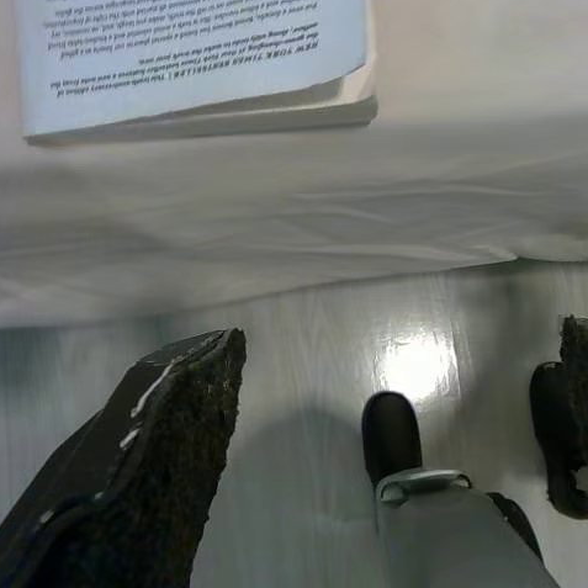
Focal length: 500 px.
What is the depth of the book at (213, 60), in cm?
20.3
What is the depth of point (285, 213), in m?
0.273
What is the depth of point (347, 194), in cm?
26.1
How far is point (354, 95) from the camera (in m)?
0.202
